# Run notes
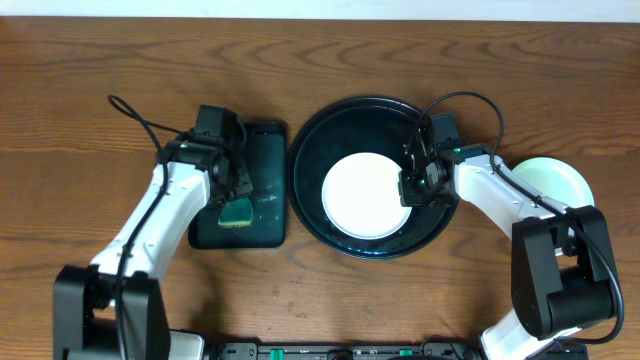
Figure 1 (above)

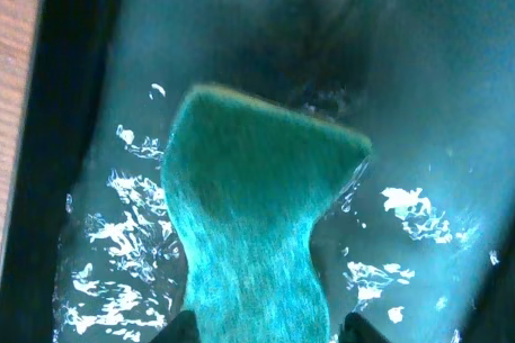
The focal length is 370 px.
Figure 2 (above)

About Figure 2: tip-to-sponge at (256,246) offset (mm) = left 4, then up 6, then forward 32
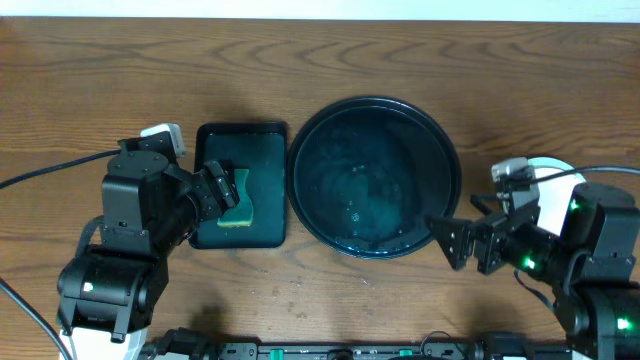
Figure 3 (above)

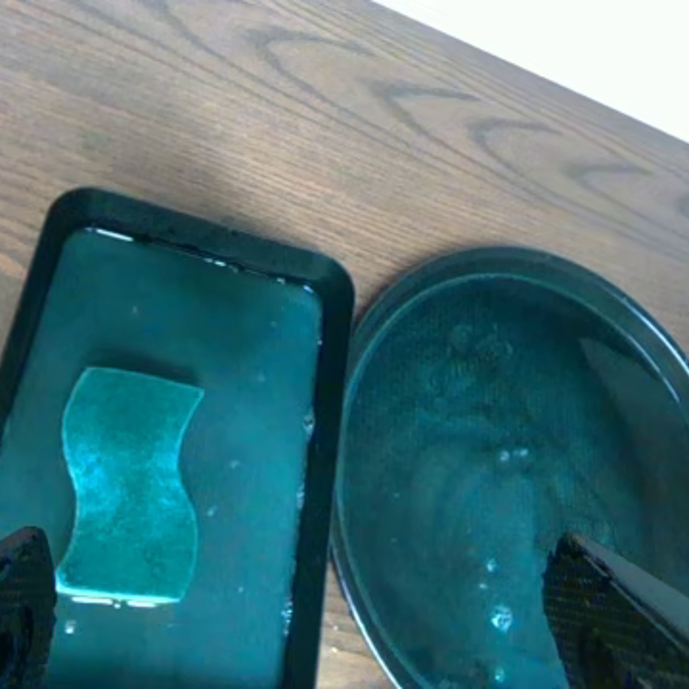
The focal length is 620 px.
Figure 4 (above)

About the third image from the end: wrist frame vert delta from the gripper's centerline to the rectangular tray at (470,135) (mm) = up 32
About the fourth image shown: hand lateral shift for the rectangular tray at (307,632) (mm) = right 3
